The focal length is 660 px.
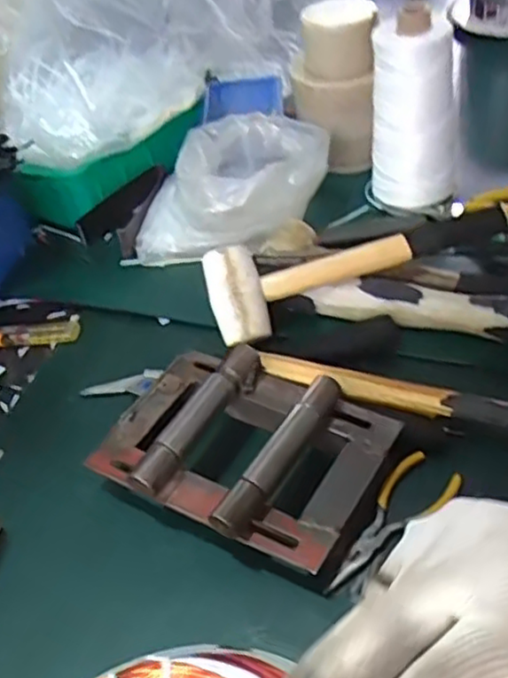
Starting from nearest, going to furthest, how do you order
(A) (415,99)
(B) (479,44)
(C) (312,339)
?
(C) (312,339), (A) (415,99), (B) (479,44)

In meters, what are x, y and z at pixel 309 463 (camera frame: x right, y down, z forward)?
(0.042, 0.094, 0.487)

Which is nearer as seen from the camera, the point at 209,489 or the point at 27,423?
the point at 209,489

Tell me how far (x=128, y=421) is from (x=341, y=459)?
0.165 metres

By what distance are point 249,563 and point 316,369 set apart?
159 millimetres

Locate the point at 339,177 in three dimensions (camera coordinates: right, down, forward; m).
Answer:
(0.101, -0.182, 0.791)

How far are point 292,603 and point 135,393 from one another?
231 millimetres

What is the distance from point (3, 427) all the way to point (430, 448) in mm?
351

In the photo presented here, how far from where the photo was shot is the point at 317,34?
2.430 feet

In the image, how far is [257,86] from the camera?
884 mm

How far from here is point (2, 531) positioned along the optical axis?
494 mm

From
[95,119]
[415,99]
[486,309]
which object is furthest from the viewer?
[95,119]

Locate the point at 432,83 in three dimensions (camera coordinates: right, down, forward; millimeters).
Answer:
(172, -240, 658)

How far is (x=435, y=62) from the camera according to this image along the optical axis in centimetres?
64.9

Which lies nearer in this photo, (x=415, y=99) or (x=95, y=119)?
(x=415, y=99)

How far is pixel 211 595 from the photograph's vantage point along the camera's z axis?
42.3 centimetres

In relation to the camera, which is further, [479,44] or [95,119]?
[479,44]

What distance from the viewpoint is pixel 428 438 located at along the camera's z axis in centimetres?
46.8

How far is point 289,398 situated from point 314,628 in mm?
174

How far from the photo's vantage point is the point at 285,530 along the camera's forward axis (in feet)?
1.349

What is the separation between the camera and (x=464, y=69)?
1.037m

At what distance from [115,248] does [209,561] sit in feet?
1.314

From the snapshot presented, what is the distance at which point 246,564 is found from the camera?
43.1cm
